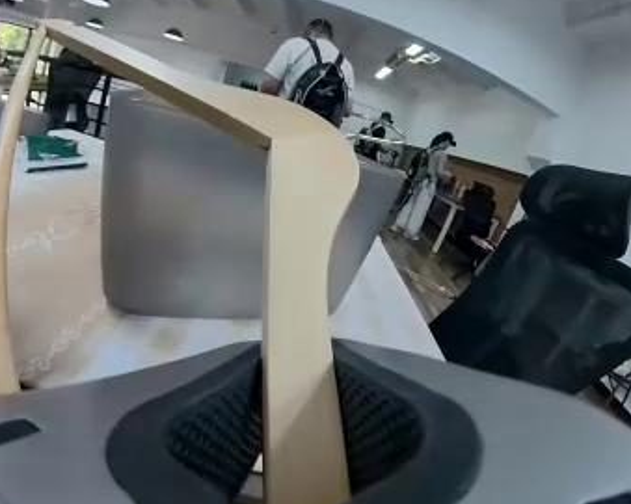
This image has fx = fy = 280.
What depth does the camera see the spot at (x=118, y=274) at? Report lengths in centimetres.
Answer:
27.0 cm
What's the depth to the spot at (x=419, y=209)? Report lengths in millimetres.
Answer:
3761 mm
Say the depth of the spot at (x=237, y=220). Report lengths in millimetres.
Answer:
277 mm
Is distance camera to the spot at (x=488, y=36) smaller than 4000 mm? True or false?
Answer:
true
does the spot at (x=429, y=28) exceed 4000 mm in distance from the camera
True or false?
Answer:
false
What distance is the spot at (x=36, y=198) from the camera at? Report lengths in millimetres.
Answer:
397 mm
